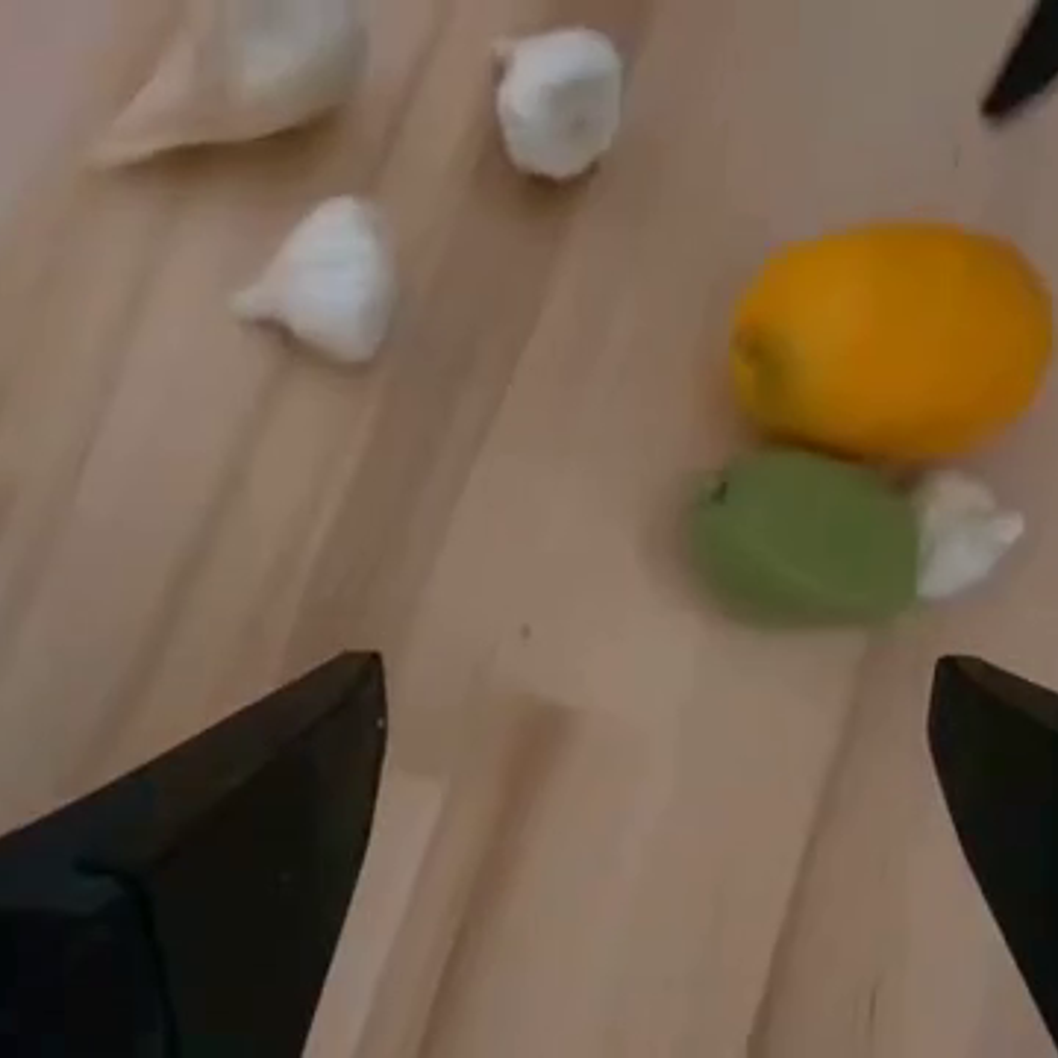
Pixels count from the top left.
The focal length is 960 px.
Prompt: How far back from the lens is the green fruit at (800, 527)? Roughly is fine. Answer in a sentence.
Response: Its depth is about 8 inches.

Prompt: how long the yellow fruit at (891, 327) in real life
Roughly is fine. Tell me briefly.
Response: Somewhere around 3 inches.

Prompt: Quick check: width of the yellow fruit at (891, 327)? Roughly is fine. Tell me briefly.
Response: 2 inches wide.

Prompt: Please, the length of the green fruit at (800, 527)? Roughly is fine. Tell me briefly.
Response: About 2 inches.

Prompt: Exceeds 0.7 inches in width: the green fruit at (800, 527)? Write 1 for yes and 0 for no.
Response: 1

